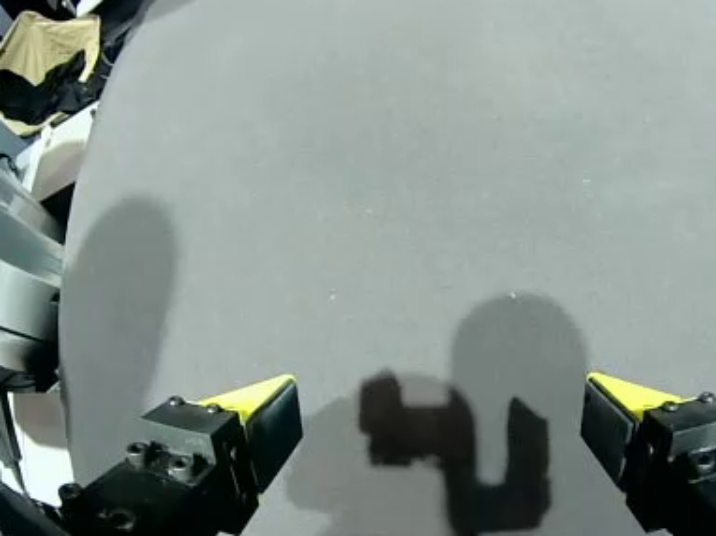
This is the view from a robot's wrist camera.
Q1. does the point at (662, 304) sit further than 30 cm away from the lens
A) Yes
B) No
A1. B) No

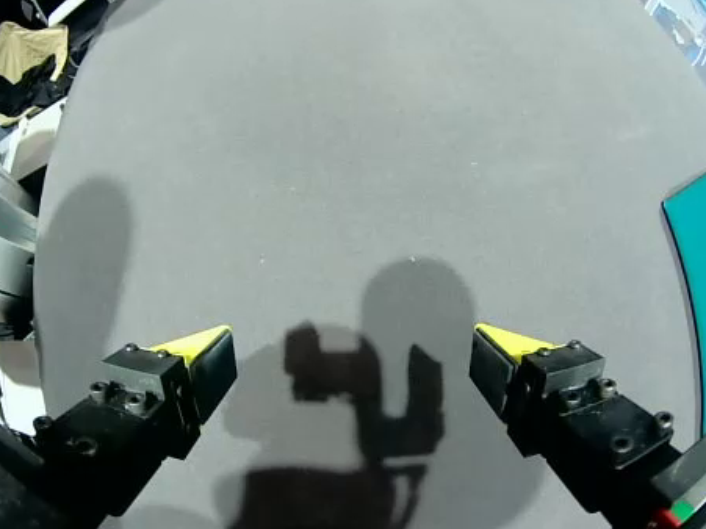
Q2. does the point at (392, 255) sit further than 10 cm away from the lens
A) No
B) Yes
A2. B) Yes

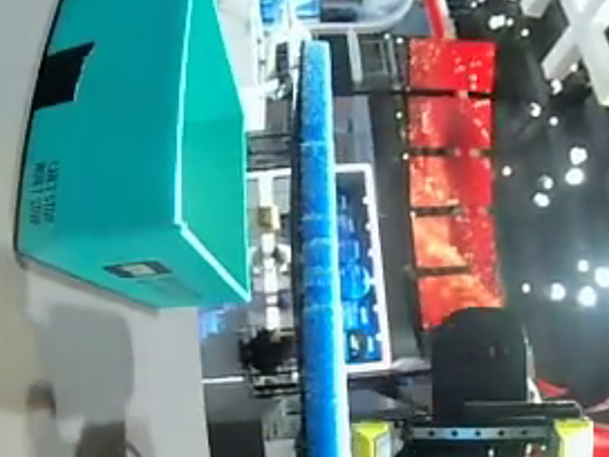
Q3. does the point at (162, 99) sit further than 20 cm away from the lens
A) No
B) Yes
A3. B) Yes

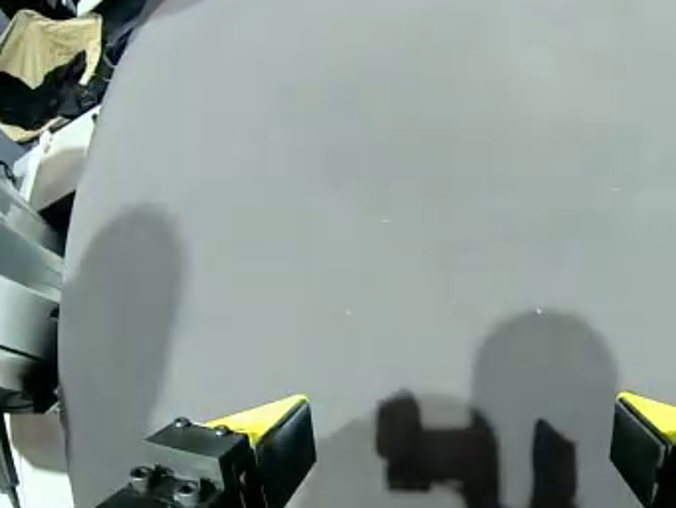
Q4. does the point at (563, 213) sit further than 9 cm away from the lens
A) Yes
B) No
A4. A) Yes

